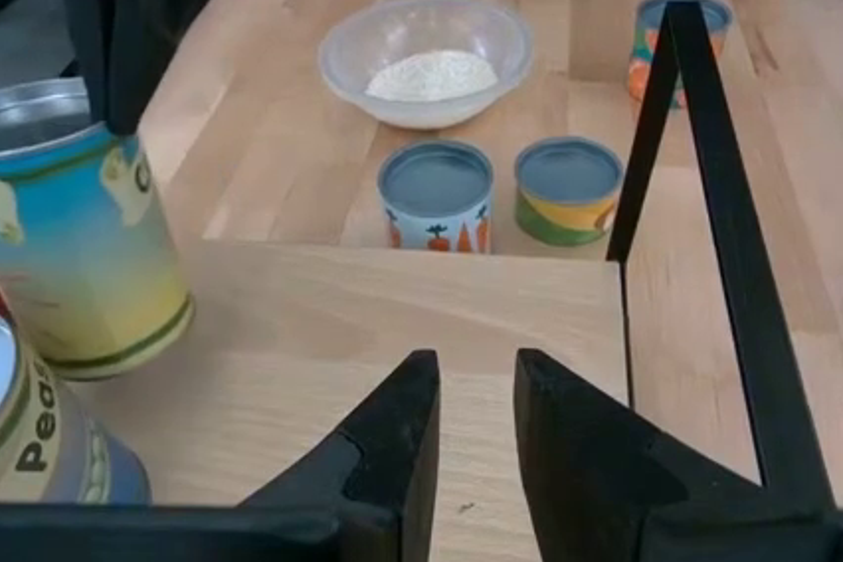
How far off is the blue-and-yellow can at pixel <62, 224> from the hand's fingertips (cm)? Number only. 17.8
